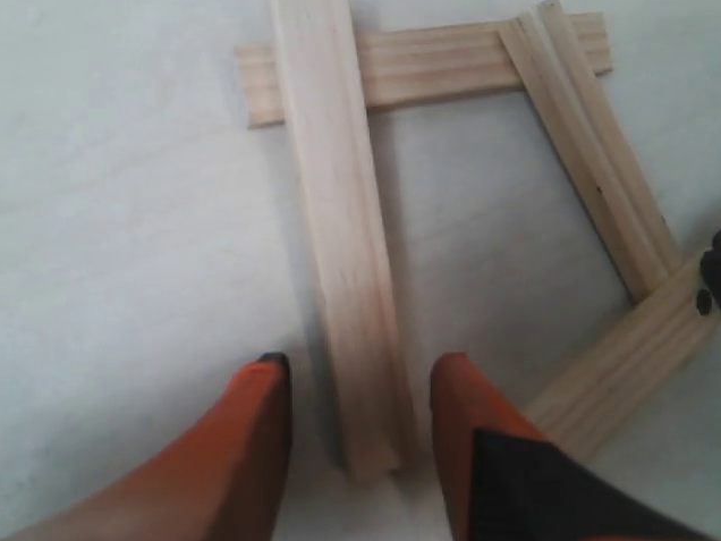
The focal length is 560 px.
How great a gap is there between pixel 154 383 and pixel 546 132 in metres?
0.119

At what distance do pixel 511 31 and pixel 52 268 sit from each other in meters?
0.127

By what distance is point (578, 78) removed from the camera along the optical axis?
0.151 metres

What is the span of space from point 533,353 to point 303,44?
9.6cm

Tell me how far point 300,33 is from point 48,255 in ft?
0.228

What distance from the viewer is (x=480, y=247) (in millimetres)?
145

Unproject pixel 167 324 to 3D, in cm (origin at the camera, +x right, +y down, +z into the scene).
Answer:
(-4.1, 1.1, 11.9)

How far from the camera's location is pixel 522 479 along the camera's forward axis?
74 mm

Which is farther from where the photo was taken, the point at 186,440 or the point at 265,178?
the point at 265,178

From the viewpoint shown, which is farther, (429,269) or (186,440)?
(429,269)

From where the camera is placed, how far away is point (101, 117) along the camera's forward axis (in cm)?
11.7

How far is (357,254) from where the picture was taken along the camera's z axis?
0.122m

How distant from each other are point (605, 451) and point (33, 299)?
5.70 inches

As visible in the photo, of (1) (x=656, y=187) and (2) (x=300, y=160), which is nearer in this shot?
(2) (x=300, y=160)

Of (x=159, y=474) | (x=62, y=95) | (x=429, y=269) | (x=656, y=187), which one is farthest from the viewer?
(x=656, y=187)

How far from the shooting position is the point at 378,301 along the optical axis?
4.86 inches

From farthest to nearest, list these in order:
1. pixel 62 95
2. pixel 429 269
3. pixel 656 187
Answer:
pixel 656 187 → pixel 429 269 → pixel 62 95

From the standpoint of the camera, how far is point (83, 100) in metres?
0.115

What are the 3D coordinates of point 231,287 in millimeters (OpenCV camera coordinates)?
(-29, 4, 124)

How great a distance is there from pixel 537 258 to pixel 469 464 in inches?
2.98

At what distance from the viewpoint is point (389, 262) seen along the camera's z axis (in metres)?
0.136

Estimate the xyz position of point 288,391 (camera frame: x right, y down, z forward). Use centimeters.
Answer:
(-1.4, 2.4, 11.3)

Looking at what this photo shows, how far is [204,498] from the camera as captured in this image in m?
0.068
